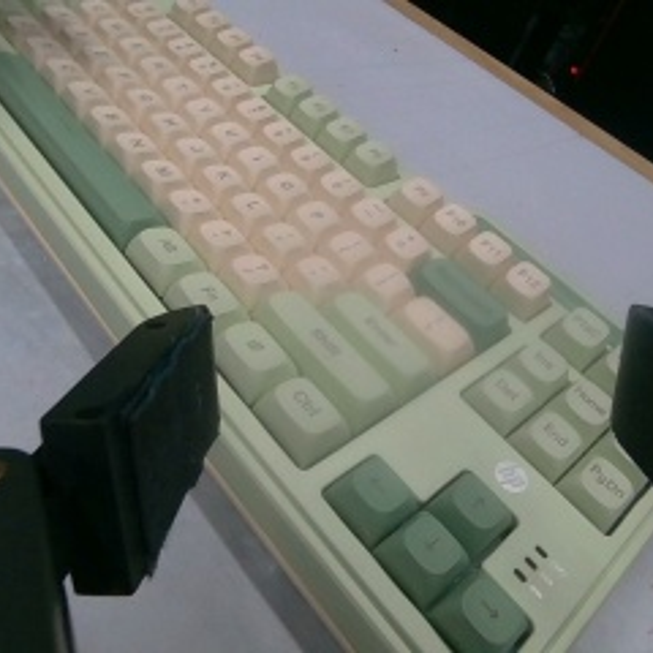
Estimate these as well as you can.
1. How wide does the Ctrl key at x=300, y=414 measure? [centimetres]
Approximately 1.7 cm.
